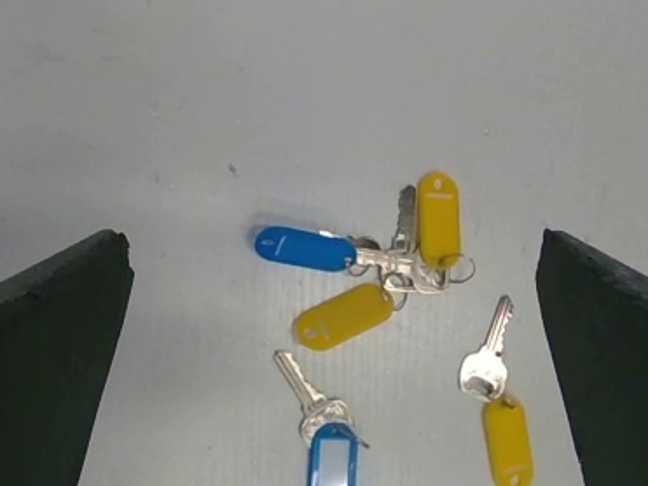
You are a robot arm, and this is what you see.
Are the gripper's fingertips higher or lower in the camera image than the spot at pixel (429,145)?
Lower.

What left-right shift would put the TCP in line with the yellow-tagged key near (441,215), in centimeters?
Right by 5.2cm.

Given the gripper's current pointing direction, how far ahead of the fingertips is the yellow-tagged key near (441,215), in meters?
Around 0.118m.

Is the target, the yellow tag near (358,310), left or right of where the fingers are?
Right.

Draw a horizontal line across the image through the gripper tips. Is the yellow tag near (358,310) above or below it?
Below.

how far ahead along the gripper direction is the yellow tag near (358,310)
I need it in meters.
Around 0.071m.

